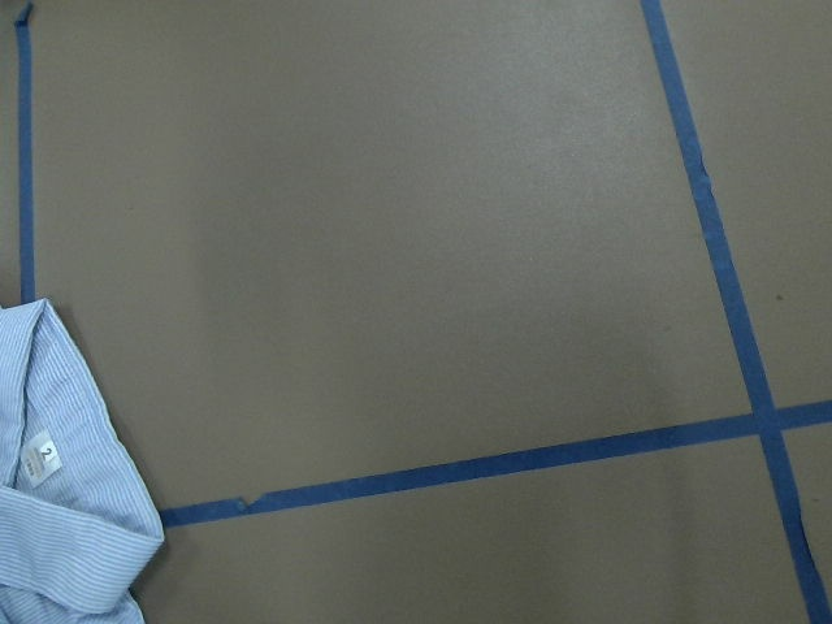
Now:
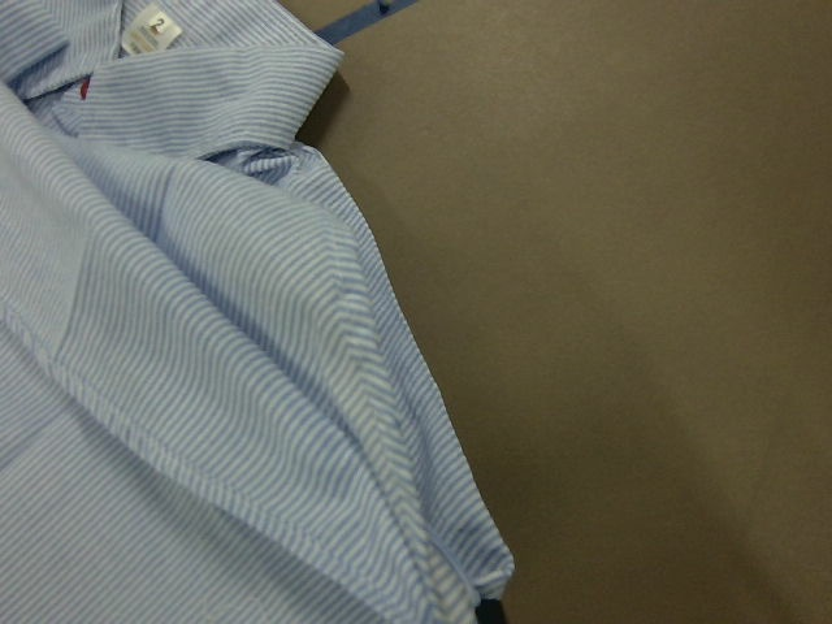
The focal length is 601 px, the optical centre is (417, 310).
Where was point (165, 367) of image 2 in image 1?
out of view
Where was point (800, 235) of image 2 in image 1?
out of view
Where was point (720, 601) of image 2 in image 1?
out of view
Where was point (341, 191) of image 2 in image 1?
out of view
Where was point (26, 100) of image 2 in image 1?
out of view
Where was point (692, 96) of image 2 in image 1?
out of view
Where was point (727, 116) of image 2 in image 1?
out of view
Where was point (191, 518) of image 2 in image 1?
out of view
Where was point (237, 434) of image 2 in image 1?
out of view
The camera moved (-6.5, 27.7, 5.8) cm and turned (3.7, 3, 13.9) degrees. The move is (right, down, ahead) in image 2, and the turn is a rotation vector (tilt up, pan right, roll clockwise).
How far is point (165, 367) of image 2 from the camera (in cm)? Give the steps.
Match in image 1: out of view, so can't triangulate
Estimated depth: about 18.3 cm
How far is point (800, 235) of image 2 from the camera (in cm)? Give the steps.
Match in image 1: out of view, so can't triangulate
Estimated depth: about 20.2 cm
